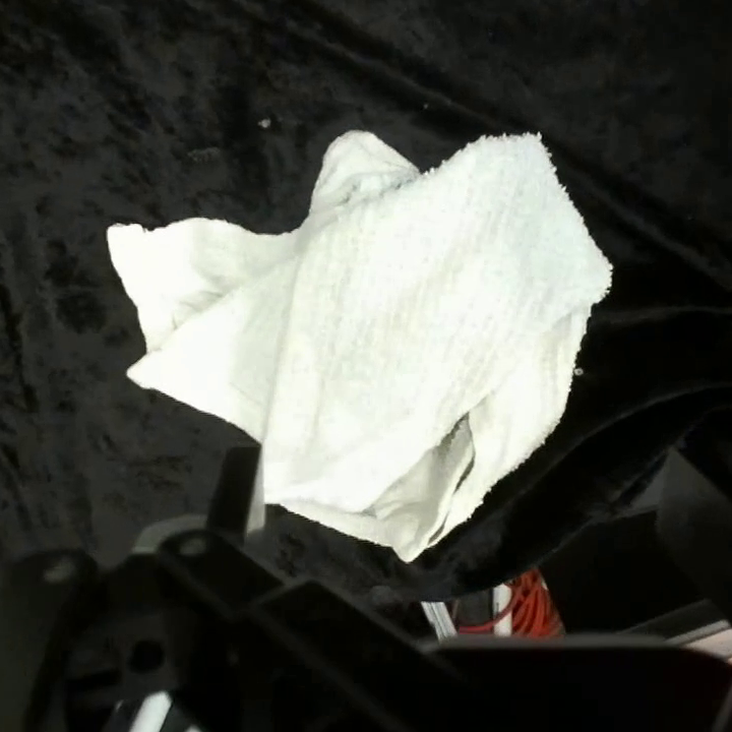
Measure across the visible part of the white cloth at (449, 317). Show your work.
Real size: about 16.7 cm
Endpoints: (209, 413), (603, 257)
Size in the image = sqrt((603 - 209)^2 + (413 - 257)^2) = 424 px
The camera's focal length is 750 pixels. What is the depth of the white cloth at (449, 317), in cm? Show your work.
Depth = focal length * real size / size in the image = 750 * 16.7 / 424 = 29.5 cm
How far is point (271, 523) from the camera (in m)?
0.37
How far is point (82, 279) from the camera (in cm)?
33.8
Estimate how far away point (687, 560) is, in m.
0.15
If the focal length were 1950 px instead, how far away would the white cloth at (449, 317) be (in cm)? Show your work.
Depth = focal length * real size / size in the image = 1950 * 16.7 / 424 = 76.8 cm
